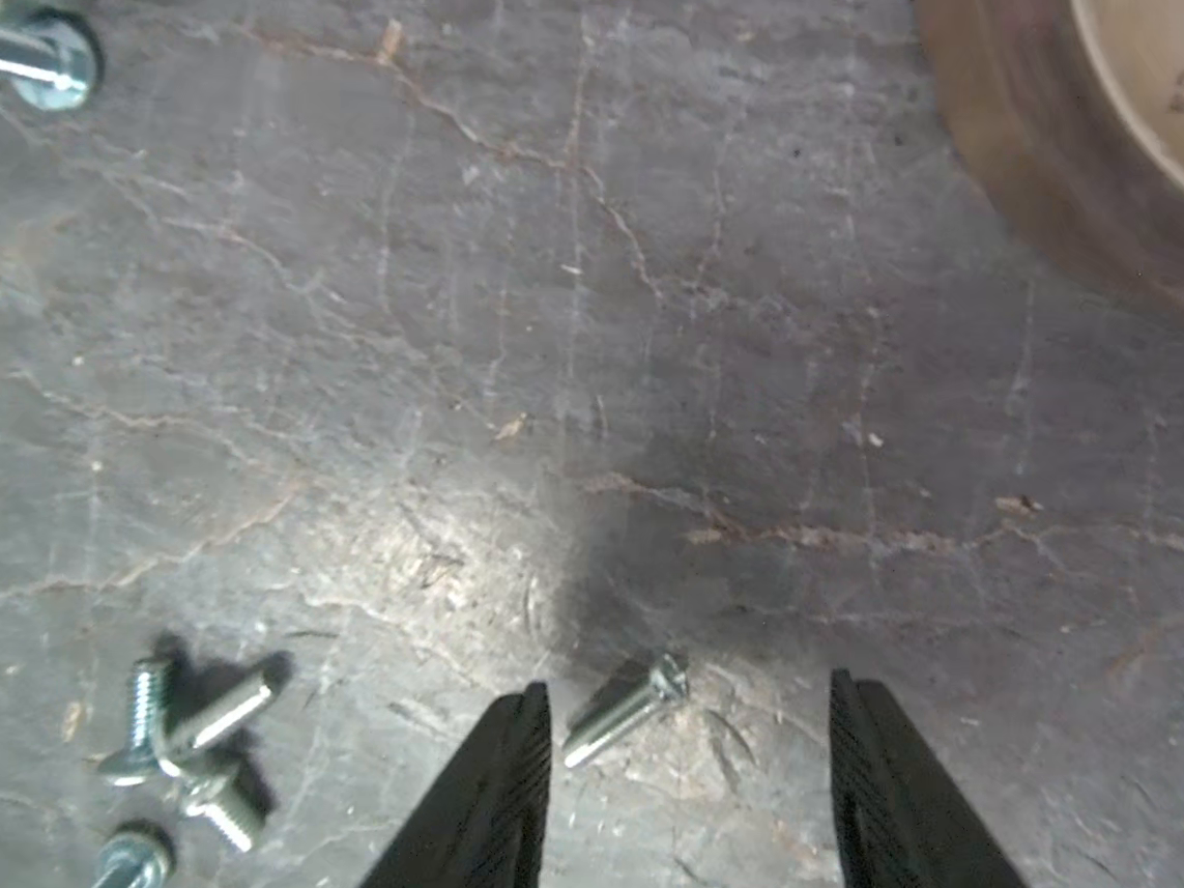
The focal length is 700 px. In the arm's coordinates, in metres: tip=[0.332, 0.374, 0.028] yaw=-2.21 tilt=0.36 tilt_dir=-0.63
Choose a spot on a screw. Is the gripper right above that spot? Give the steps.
Screw: pixel (135, 864)
Going straight down, the gripper lands at: (694, 681)
Offset right in the picture: about -0.092 m
Offset up in the picture: about -0.029 m
Picture right, in the arm's axes = (cos(yaw), sin(yaw)) = (cos(-2.21), sin(-2.21)) = (-0.597, -0.803)
Picture up, in the arm's axes = (-sin(yaw), cos(yaw)) = (0.803, -0.597)
Move = offset right * picture right + offset up * picture up = -0.092 * (-0.597, -0.803) + (-0.029) * (0.803, -0.597) = (0.032, 0.091) m
Goal = tip + move = (0.332, 0.374) + (0.032, 0.091) = (0.364, 0.465) m
Length of the move = sqrt(0.032^2 + 0.091^2) = 0.096 m
Lined up (within 0.02 m)? 0.096 >= 0.02, so no
